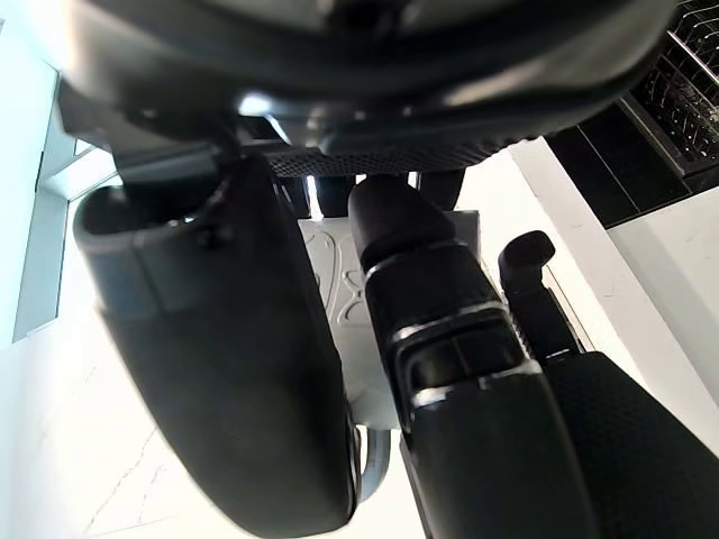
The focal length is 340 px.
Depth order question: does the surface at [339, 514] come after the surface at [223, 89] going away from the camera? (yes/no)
Yes

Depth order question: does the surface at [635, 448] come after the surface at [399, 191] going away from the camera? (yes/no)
No

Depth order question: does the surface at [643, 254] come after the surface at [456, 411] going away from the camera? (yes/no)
Yes

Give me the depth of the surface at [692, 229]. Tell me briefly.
Somewhere near 342 mm.

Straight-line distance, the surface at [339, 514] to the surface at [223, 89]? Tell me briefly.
Straight line: 82 mm.

